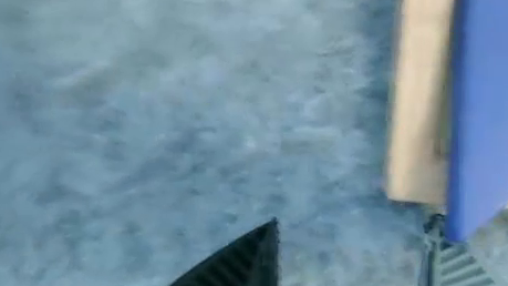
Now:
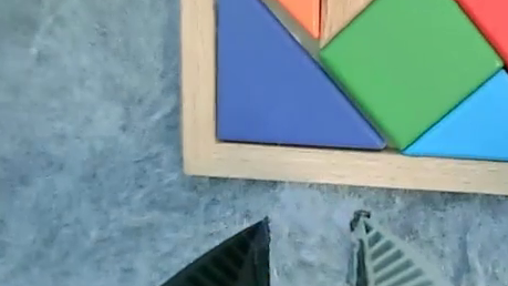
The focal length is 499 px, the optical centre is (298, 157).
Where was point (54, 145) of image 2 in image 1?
[211, 19]
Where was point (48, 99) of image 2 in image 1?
out of view
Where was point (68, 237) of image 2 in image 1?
[204, 146]
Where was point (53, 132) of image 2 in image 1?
[213, 1]
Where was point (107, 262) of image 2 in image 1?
[250, 183]
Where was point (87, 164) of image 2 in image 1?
[251, 51]
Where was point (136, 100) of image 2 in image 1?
out of view
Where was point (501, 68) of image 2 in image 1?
out of view
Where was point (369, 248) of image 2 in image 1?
on the gripper
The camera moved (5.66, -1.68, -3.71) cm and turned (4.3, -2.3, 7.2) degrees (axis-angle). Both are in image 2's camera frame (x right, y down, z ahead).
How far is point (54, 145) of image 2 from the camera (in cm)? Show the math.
In image 1: (211, 19)
Lens distortion: small
With the camera's turn undone = (211, 19) rotated by (-4.3, 2.3, -7.2) degrees = (219, 70)
Disparity in x = 219 − 54 = 165 px
Pixels from centre = 219 − 298 = -79 px
Depth = (focal length × move right − pixels from centre × move ahead) ÷ disparity = (499 × 5.66 − (-79) × (-3.71)) ÷ 165 = (2824.34 − 293.09) ÷ 165 = 2531.25 ÷ 165 = 15.3 cm
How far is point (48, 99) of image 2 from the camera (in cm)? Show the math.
In image 1: out of view, so can't triangulate
Depth ≈ 15.1 cm
